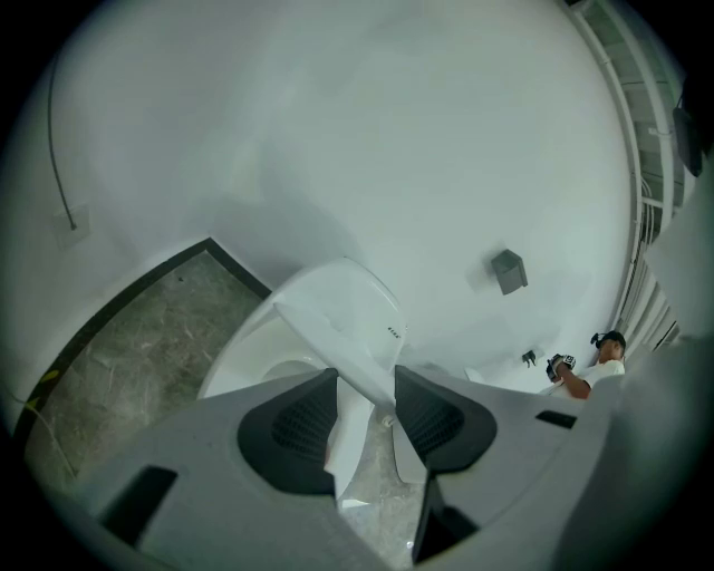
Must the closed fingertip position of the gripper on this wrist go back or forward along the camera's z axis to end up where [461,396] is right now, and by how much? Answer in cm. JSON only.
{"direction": "back", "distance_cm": 5.3}

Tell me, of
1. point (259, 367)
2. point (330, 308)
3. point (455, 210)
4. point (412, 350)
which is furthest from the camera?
point (412, 350)

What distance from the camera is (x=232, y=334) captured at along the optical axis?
616 millimetres

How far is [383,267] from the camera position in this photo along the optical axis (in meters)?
0.712

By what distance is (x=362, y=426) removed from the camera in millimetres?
349

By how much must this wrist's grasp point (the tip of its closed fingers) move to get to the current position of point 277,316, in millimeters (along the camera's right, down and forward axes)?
(-206, 19, 252)

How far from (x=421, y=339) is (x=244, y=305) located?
3.203 ft

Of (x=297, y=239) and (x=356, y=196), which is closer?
(x=356, y=196)

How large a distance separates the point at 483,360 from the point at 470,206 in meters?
1.135

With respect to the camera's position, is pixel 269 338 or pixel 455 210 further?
pixel 455 210

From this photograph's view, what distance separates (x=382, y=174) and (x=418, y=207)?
7.06 inches

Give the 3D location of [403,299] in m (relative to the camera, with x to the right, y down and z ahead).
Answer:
(0.191, 0.069, 0.796)

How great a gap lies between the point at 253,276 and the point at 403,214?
2.471ft

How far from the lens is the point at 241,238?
26.30 inches

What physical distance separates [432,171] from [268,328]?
2.245 ft

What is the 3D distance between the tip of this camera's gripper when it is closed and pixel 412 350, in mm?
1001

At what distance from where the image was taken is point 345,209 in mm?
595

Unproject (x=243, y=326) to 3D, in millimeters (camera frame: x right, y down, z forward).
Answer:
(-257, 89, 316)

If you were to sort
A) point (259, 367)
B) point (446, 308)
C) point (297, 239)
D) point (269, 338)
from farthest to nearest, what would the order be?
point (446, 308), point (297, 239), point (269, 338), point (259, 367)

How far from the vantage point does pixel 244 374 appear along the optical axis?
0.797 ft

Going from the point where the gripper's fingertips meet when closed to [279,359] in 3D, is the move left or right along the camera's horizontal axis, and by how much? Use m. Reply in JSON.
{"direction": "left", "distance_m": 0.177}

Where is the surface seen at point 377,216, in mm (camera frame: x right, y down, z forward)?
(53, -255, 605)

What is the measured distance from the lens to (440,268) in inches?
27.59

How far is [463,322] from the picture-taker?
86.3cm

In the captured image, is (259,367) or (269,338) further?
(269,338)

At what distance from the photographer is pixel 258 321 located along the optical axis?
12.97 inches

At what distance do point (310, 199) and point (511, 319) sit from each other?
1.265 meters
